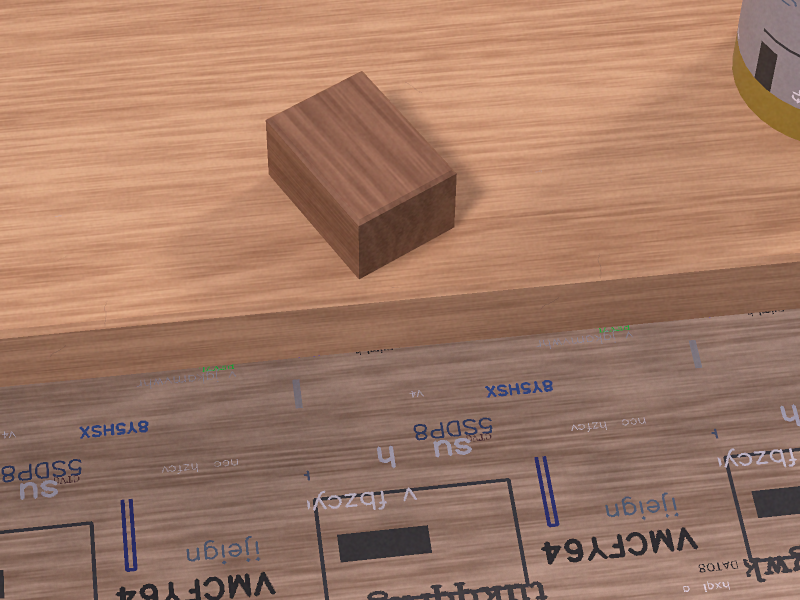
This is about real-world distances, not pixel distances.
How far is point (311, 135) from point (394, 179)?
0.032 meters

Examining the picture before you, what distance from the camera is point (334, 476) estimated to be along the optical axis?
1.736m

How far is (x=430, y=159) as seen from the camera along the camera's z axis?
73.2 cm

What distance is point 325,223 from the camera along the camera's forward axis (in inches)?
29.19

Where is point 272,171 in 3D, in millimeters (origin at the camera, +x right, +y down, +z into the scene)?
(-42, -42, 761)

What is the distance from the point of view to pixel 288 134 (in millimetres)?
738

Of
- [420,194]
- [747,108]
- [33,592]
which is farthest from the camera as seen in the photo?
[33,592]

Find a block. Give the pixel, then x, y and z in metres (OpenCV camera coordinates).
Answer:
[361, 174], at (-0.012, -0.039, 0.728)

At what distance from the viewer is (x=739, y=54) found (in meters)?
0.782

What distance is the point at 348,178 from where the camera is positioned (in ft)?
2.387

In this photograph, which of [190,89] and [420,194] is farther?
[190,89]

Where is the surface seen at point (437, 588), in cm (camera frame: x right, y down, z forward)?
(2.7, 20.8, 168.0)

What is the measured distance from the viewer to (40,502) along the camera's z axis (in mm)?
1720

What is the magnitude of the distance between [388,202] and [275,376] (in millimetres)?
1075

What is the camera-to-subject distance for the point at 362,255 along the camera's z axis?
731 millimetres

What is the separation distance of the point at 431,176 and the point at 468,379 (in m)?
1.066

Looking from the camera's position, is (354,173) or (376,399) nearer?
(354,173)

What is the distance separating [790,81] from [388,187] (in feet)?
0.459
